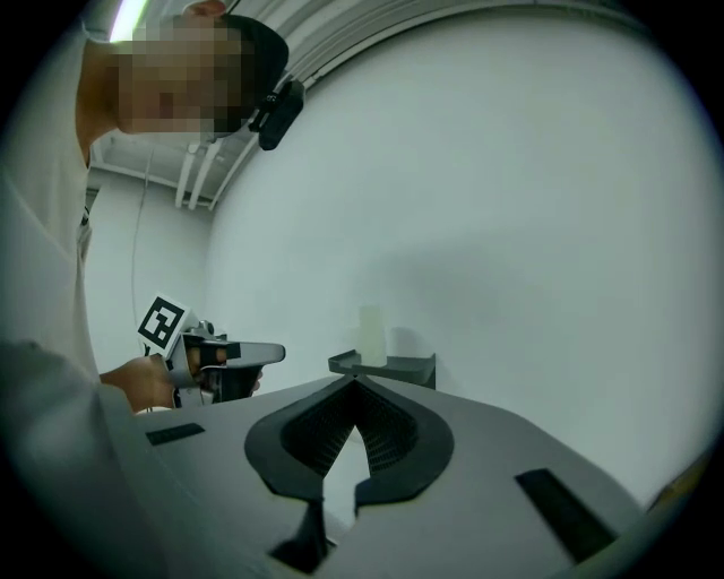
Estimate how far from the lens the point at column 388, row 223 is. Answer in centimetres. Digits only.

34.1

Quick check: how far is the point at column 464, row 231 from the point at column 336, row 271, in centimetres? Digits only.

28.3

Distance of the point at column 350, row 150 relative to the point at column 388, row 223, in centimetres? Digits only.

30.5

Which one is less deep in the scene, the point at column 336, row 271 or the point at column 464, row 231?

point at column 464, row 231

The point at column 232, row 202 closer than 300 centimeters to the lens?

yes

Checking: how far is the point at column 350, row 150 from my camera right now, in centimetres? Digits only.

43.1

